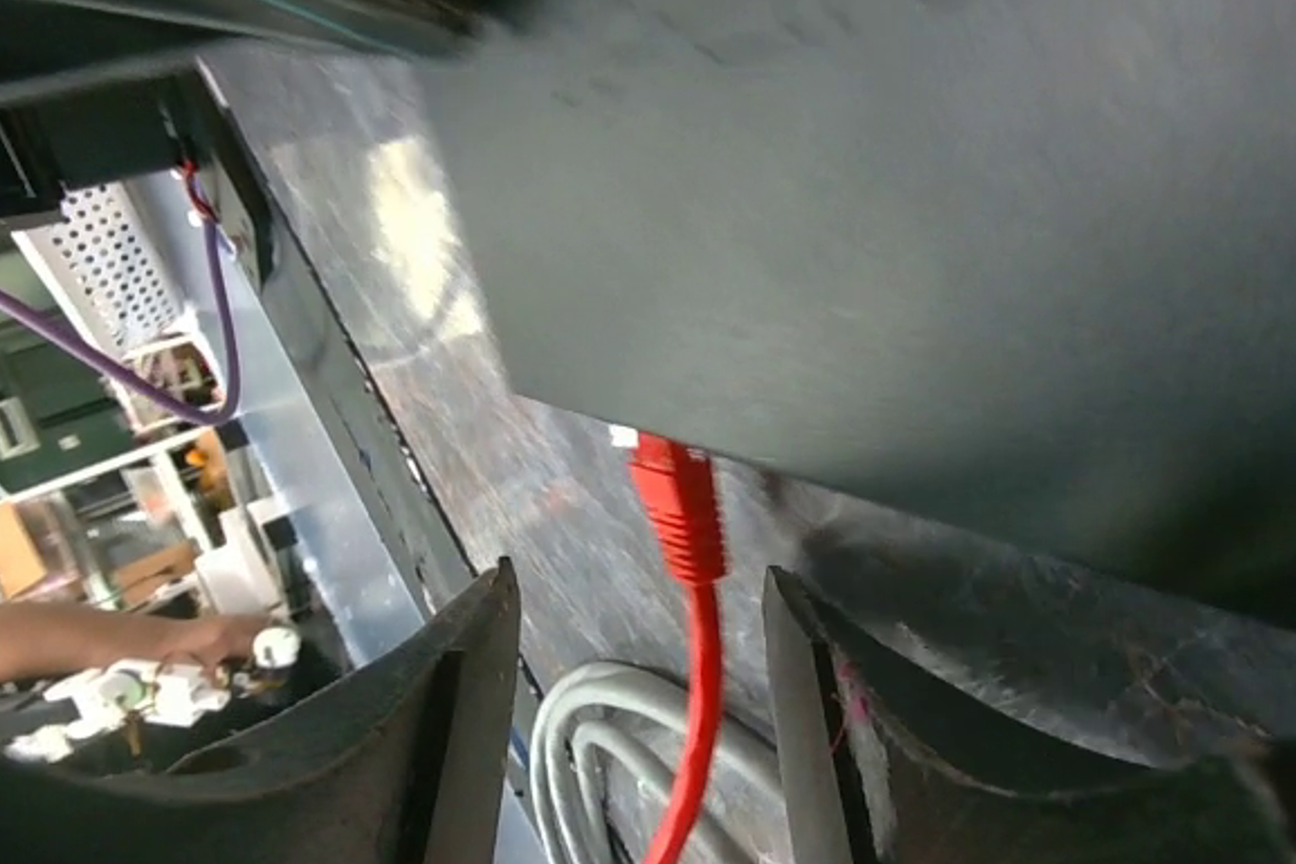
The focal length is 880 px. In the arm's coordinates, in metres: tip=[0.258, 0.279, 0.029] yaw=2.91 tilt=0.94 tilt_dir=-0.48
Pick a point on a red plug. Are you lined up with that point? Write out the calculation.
Red plug: at (674, 508)
Spot straight below the gripper: (675, 573)
Error right in the image: about 0.000 m
Error up in the image: about 0.014 m
Image right, in the arm's axes = (cos(yaw), sin(yaw)) = (cos(2.91), sin(2.91)) = (-0.973, 0.230)
Image up, in the arm's axes = (-sin(yaw), cos(yaw)) = (-0.230, -0.973)
Move = error right * image right + error up * image up = 0.000 * (-0.973, 0.230) + 0.014 * (-0.230, -0.973) = (-0.003, -0.014) m
Goal = tip + move = (0.258, 0.279) + (-0.003, -0.014) = (0.255, 0.265) m
Distance to move = sqrt((-0.003)^2 + (-0.014)^2) = 0.014 m
Lined up (within 0.02 m)? 0.014 < 0.02, so yes
